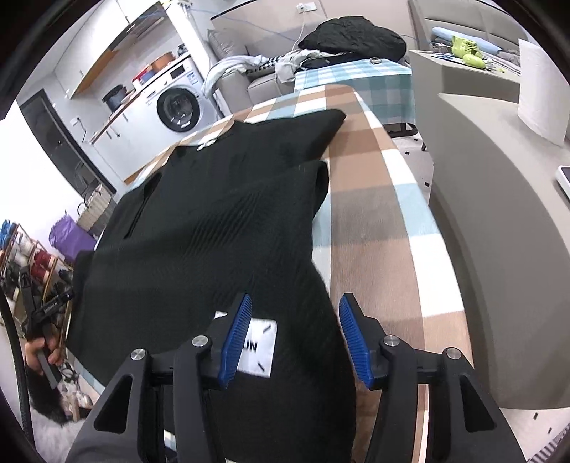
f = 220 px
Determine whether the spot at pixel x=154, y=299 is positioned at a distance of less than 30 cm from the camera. Yep.
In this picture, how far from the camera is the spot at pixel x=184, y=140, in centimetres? Depth: 57.1 cm.
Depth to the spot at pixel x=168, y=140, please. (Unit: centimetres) 199.8 cm from the camera.
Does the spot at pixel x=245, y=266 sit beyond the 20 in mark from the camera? Nope.
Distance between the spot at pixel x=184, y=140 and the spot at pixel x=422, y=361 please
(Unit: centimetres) Close to 74.6 cm.
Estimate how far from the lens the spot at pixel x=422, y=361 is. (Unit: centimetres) That's 6.4 cm.
